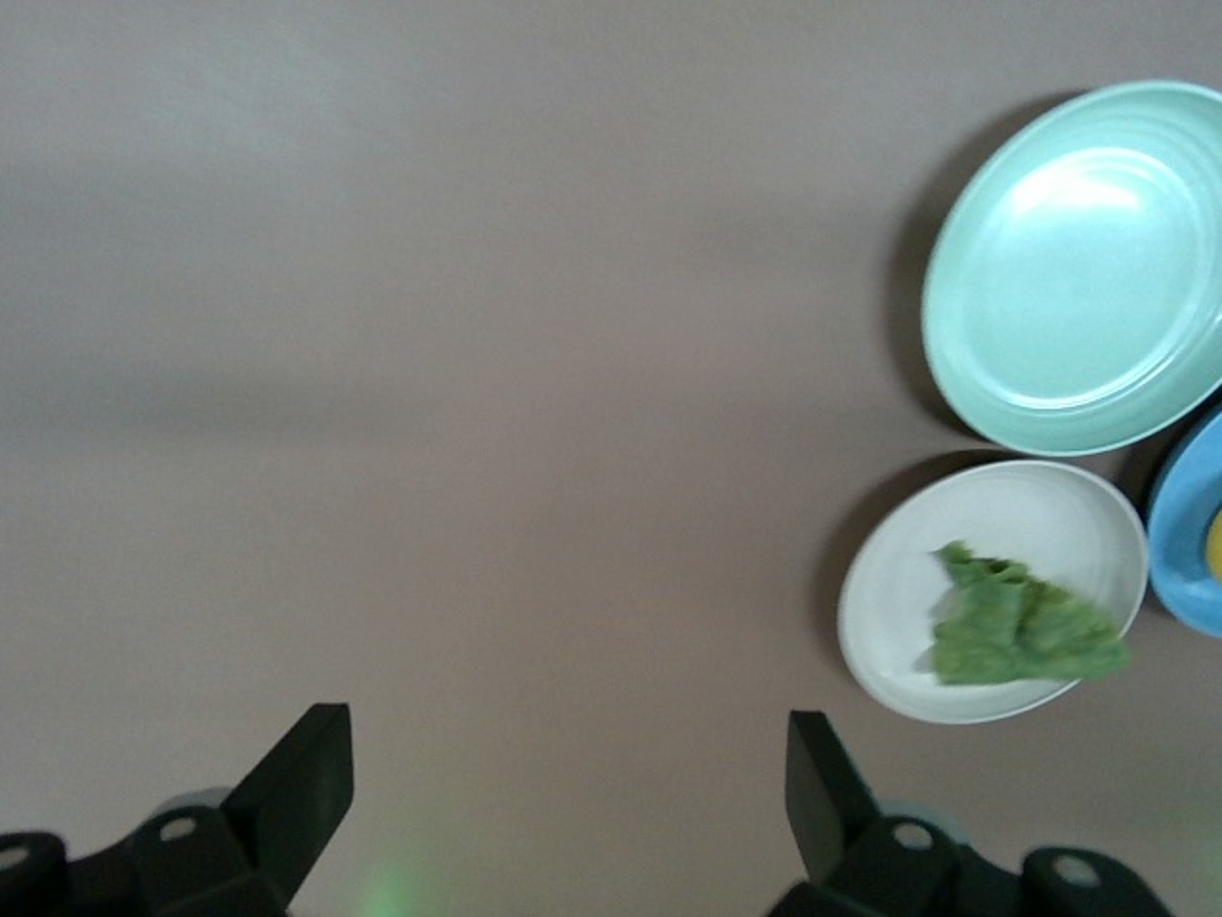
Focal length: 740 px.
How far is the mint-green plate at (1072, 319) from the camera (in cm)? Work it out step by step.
Real size ≈ 19.2 cm
Edges: (1072, 102), (1072, 453)
Size in the image = 453 − 102 = 351 px
Depth = focal length × real size ÷ size in the image = 740 × 19.2 ÷ 351 = 40.5 cm
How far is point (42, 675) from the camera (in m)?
0.499
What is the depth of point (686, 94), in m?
0.375
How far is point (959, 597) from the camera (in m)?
0.486
